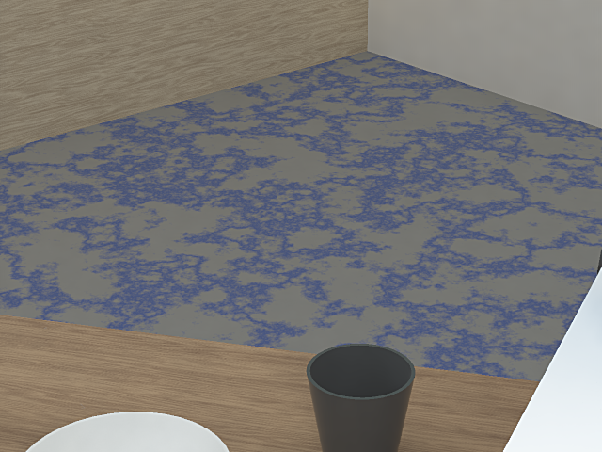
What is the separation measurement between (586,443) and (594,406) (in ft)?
0.10

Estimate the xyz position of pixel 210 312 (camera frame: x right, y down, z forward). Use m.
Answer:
(-0.185, 0.176, 2.758)

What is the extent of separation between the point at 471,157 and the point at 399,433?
249.9 centimetres

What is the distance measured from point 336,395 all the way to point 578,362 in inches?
17.36

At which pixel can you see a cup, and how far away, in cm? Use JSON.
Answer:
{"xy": [360, 379], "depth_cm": 110.7}

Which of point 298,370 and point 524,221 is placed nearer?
point 298,370

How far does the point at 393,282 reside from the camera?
9.430 ft

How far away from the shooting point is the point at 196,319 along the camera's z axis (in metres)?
2.73

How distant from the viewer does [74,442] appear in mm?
1070

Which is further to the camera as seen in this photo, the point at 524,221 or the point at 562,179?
the point at 562,179

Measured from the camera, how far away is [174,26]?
383.1 cm

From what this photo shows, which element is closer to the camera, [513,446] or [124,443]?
[513,446]

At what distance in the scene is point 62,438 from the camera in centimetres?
106.5

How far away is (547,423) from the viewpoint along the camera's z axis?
56.0cm

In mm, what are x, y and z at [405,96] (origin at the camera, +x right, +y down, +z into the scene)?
(307, -379, 3955)

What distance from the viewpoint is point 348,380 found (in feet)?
3.63

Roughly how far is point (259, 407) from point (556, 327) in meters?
1.62

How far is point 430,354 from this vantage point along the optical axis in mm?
2596
